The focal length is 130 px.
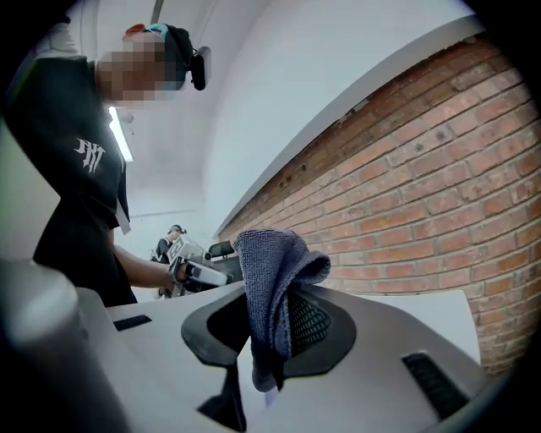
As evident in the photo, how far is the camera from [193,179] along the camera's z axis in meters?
2.67

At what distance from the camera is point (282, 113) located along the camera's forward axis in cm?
47.5

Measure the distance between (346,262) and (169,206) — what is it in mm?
3071

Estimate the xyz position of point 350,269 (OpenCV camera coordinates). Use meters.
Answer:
(0.330, 0.217, 0.453)

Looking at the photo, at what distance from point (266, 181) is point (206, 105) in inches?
67.80

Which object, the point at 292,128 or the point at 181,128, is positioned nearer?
the point at 292,128

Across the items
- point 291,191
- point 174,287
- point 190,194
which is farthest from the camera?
point 190,194

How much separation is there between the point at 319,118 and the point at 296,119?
0.313ft

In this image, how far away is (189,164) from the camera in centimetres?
245.2

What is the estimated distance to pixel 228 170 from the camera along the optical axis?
1116mm

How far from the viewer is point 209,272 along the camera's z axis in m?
0.22

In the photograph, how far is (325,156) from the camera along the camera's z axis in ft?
1.63

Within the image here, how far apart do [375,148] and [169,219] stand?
311.9 centimetres

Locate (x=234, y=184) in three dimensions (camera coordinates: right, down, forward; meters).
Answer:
(-0.294, -0.264, 1.025)

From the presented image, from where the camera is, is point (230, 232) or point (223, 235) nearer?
point (230, 232)

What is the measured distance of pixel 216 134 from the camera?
1413 millimetres

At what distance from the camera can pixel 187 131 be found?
167.0 centimetres
